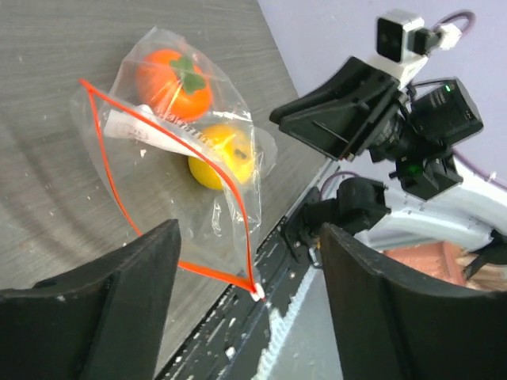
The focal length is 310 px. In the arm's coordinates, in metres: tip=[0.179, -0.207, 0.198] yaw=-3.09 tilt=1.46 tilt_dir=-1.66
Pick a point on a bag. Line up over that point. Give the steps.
Bag: at (173, 126)
Where the gripper would land: (73, 280)
Offset right in the image ~ -0.001 m
Offset up in the image ~ 0.105 m
Image right, in the arm's axes = (cos(yaw), sin(yaw)) = (cos(-3.09), sin(-3.09)) = (-0.999, -0.052)
Image up, in the arm's axes = (-sin(yaw), cos(yaw)) = (0.052, -0.999)
Move = offset right * image right + offset up * image up = -0.001 * (-0.999, -0.052) + 0.105 * (0.052, -0.999) = (0.006, -0.105) m
Target = tip + move = (0.179, -0.207) + (0.006, -0.105) = (0.185, -0.312) m
Distance to move = sqrt(0.006**2 + (-0.105)**2) = 0.105 m
Already lined up (within 0.02 m)? 0.105 >= 0.02, so no
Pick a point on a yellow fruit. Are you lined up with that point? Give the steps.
Yellow fruit: at (230, 142)
Where the gripper would land: (73, 280)
Offset right in the image ~ 0.082 m
Offset up in the image ~ 0.149 m
Image right, in the arm's axes = (cos(yaw), sin(yaw)) = (cos(-3.09), sin(-3.09)) = (-0.999, -0.052)
Image up, in the arm's axes = (-sin(yaw), cos(yaw)) = (0.052, -0.999)
Move = offset right * image right + offset up * image up = 0.082 * (-0.999, -0.052) + 0.149 * (0.052, -0.999) = (-0.074, -0.153) m
Target = tip + move = (0.179, -0.207) + (-0.074, -0.153) = (0.105, -0.360) m
Distance to move = sqrt((-0.074)**2 + (-0.153)**2) = 0.170 m
Lined up (within 0.02 m)? 0.170 >= 0.02, so no
